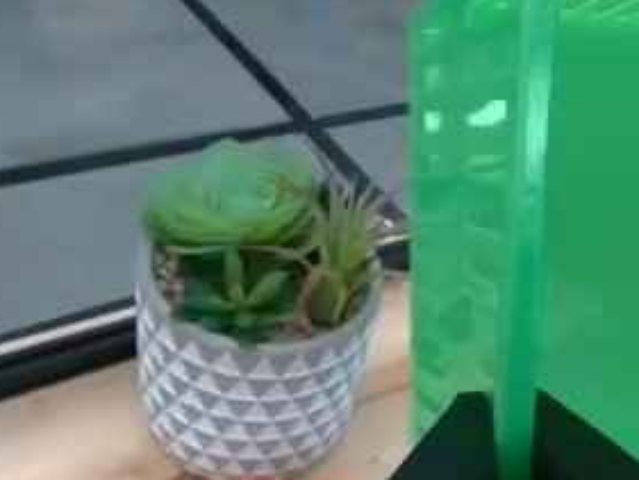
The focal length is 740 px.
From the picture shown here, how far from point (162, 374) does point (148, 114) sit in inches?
82.89

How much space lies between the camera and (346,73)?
9.326ft

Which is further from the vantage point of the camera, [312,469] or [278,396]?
[312,469]

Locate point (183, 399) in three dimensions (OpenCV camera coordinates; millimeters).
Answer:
(-70, 84, 394)

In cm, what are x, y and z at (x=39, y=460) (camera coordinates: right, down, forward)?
(-15.8, 12.7, 43.8)

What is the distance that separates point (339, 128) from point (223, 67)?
1.641 ft

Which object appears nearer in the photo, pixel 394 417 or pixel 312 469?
pixel 312 469

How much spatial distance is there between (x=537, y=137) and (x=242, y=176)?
1.110 ft

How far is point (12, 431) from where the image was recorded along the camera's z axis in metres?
0.451

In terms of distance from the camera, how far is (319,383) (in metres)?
0.386

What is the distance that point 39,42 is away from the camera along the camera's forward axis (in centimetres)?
264.1

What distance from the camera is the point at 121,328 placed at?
0.504 m

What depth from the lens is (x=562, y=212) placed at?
16.9 cm

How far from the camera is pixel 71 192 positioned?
2.062 meters

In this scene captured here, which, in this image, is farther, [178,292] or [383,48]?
[383,48]

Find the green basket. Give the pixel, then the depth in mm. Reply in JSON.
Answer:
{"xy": [508, 337], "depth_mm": 86}

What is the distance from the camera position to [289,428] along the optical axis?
1.318 ft

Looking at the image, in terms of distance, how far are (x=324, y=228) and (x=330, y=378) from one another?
3.12 inches
